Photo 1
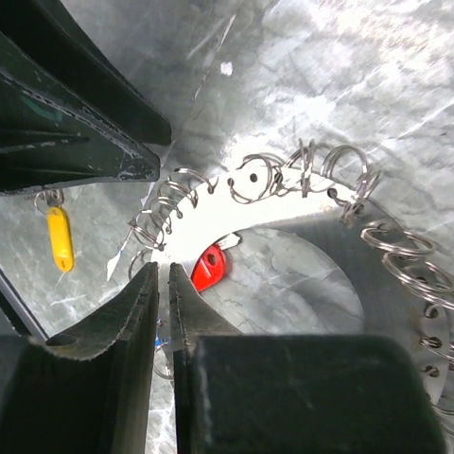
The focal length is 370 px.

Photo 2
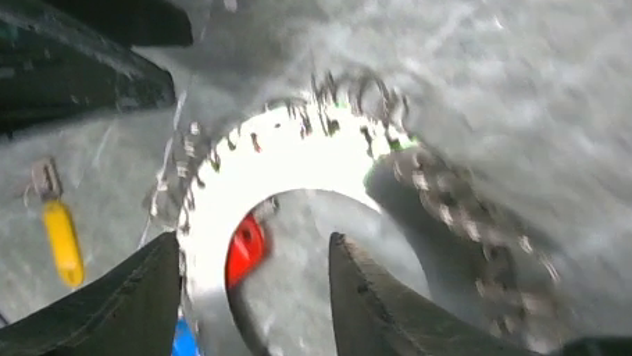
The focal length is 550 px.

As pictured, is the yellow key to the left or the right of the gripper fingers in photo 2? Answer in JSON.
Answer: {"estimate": "left"}
